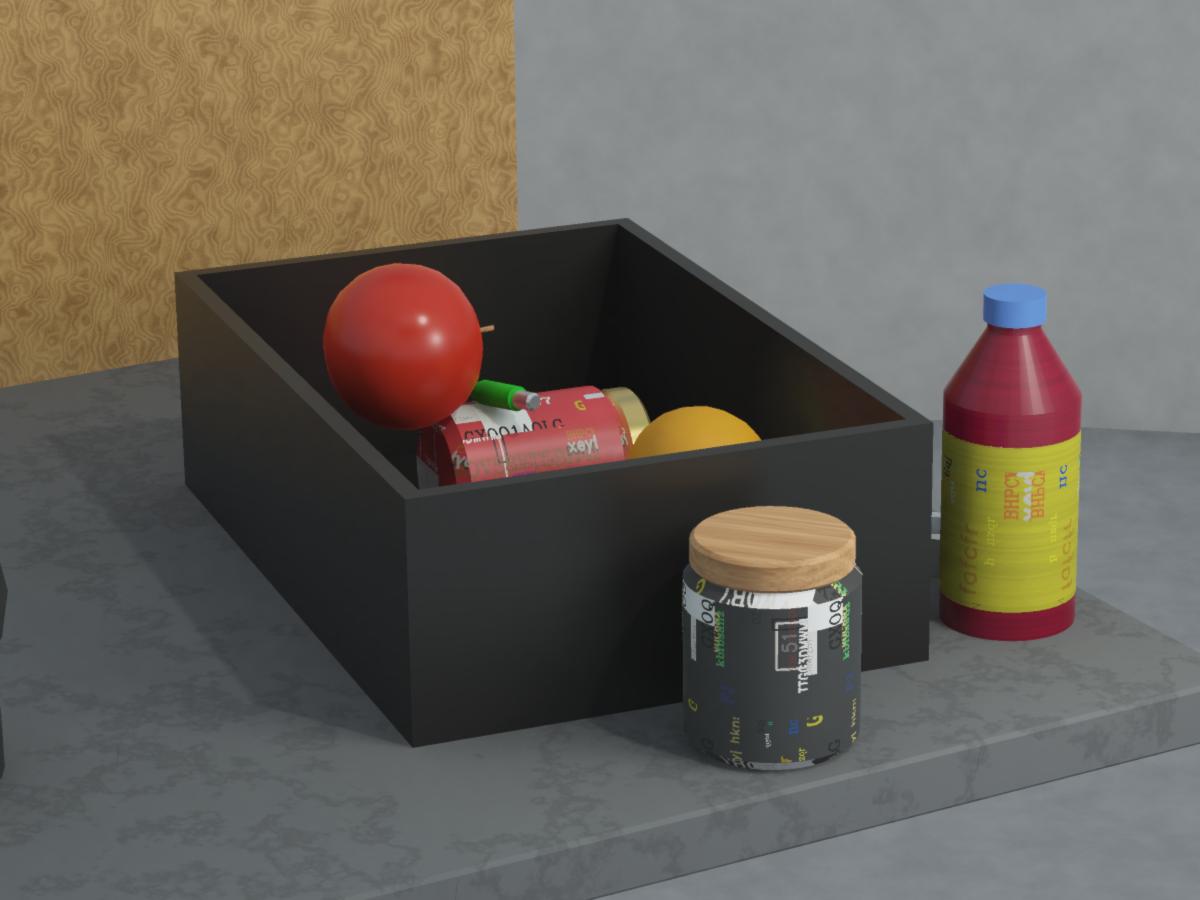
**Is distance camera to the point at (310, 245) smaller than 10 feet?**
yes

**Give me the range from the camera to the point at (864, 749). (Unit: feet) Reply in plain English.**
Roughly 5.5 feet from the viewpoint.

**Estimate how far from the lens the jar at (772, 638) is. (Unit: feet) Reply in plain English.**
Close to 5.4 feet.

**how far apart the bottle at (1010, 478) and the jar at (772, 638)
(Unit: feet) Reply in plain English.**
I'd say 0.6 feet.

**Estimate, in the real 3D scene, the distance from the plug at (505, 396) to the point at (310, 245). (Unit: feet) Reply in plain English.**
Roughly 1.5 feet in a straight line.

